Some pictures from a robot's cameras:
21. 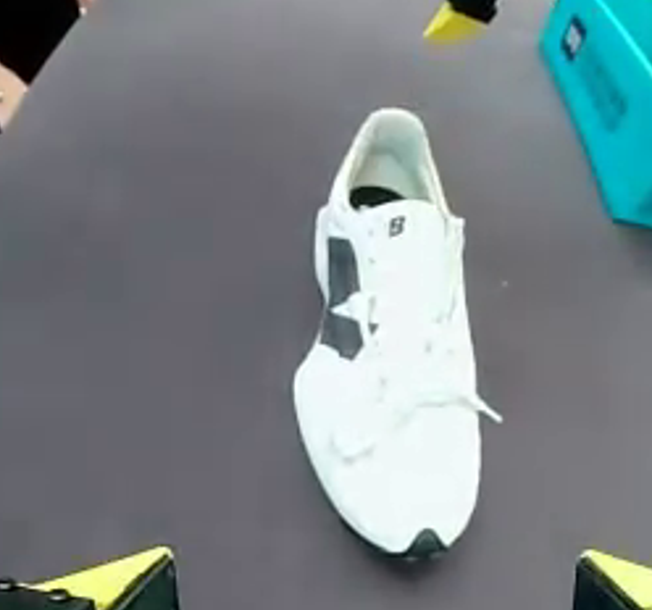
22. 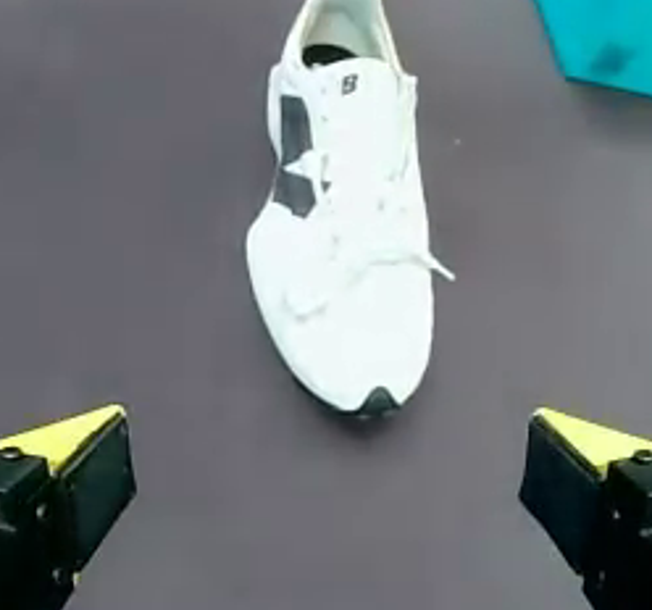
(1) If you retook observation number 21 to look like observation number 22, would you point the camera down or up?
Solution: down
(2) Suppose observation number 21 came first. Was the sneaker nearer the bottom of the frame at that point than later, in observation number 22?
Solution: yes
